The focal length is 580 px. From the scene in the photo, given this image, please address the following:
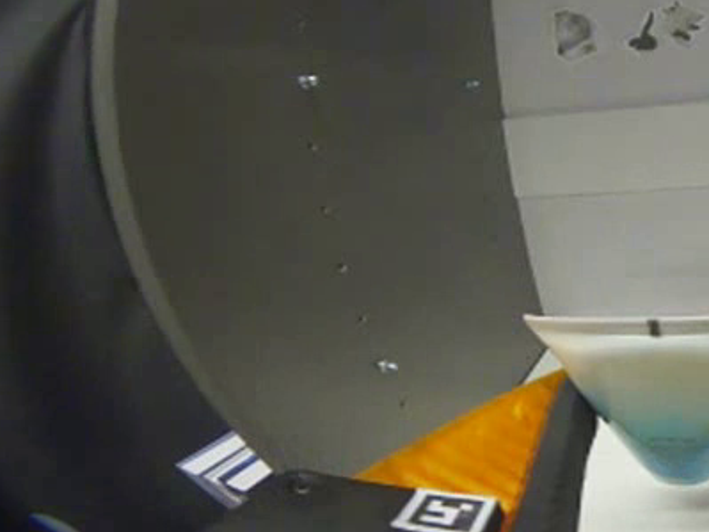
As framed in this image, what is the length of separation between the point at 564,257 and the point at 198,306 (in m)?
0.30

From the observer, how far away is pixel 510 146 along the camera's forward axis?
405mm

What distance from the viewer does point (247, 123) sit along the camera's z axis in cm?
22.1

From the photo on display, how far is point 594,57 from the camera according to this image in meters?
0.35

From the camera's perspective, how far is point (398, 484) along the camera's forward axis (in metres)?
0.11

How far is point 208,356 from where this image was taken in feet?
0.67

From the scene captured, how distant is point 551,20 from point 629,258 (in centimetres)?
20.7

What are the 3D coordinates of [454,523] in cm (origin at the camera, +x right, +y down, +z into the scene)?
(1.0, 4.5, 8.2)

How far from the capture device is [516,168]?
409 millimetres

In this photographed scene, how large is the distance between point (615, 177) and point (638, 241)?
56mm

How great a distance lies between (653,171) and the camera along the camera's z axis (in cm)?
35.2

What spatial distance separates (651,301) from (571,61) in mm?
211

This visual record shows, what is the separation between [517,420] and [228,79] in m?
0.17

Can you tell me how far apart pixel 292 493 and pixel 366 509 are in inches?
0.57

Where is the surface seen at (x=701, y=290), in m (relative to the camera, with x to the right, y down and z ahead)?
(0.242, 0.026, 0.362)

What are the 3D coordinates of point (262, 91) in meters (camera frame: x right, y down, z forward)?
(-0.042, -0.074, 0.225)

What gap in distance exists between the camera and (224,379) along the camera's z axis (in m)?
0.21

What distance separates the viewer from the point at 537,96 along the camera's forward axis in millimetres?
383
